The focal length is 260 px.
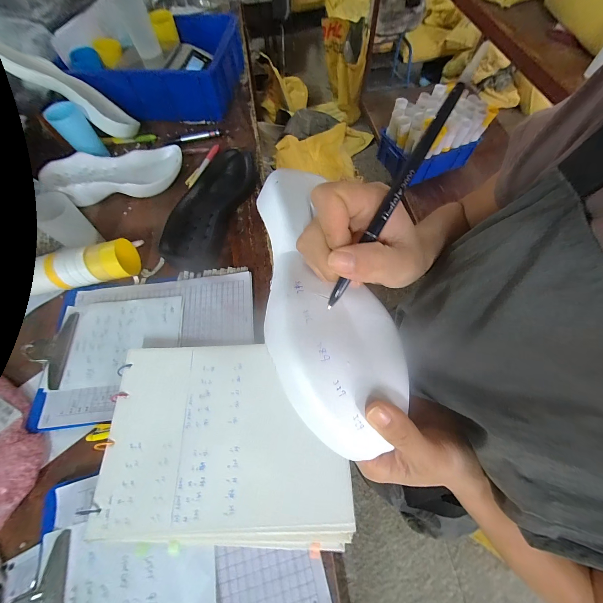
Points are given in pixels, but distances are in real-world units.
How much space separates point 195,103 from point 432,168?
1293 mm

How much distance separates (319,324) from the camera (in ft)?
0.58

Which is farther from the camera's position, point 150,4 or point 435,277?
point 150,4

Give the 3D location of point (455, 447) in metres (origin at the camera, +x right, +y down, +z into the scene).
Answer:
(0.105, 0.099, 0.173)

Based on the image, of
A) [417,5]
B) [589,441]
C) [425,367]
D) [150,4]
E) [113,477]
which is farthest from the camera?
[417,5]

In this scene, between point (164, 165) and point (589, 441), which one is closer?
point (589, 441)

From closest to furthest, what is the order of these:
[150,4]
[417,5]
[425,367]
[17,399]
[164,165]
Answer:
[425,367] < [17,399] < [164,165] < [150,4] < [417,5]

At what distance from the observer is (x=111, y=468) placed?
0.976 feet

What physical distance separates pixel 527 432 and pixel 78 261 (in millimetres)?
572

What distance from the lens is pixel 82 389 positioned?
35.5 centimetres

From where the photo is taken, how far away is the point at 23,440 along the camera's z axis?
0.32 meters

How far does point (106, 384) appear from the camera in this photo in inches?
14.26

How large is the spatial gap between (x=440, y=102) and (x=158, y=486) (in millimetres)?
1857

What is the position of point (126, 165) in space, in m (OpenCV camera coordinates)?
(-0.364, -0.284, 0.532)

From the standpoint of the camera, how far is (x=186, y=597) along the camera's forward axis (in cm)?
26.4

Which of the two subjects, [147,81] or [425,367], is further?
[147,81]

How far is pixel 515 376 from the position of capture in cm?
16.7

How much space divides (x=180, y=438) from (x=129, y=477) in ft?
0.21

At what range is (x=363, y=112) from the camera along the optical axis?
1.88 metres

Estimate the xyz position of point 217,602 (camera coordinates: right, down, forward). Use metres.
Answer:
(-0.087, 0.309, 0.262)

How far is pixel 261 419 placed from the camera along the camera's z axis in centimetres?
33.0

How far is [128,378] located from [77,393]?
0.08 metres

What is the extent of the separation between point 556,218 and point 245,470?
14.54 inches
